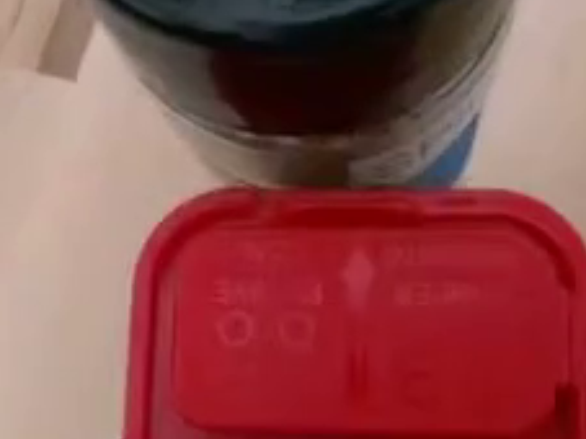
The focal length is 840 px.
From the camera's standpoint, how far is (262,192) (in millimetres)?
91

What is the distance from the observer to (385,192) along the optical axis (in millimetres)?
89

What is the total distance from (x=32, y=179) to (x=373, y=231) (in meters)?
0.117

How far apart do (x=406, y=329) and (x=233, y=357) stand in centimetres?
1.8

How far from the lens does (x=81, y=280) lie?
0.178 meters

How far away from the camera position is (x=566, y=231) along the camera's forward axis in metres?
0.086

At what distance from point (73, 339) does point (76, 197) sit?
31 millimetres

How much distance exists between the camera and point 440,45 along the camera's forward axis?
7.9 cm

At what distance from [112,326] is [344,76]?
0.368 feet

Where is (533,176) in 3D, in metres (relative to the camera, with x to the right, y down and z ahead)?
(0.050, -0.009, 0.174)

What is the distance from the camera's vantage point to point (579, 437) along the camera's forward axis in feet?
0.266

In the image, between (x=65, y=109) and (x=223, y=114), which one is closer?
(x=223, y=114)

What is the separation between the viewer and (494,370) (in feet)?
0.271

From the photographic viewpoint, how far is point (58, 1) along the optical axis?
0.640ft

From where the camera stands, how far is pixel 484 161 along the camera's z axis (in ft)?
0.576

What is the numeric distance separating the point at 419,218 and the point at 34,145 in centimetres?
12.2

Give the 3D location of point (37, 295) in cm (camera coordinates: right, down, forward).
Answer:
(-5.4, 1.6, 17.8)

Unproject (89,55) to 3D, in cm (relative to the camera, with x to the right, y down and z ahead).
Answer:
(-4.5, -3.6, 19.1)

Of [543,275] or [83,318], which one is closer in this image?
[543,275]

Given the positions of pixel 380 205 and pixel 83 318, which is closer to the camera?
pixel 380 205
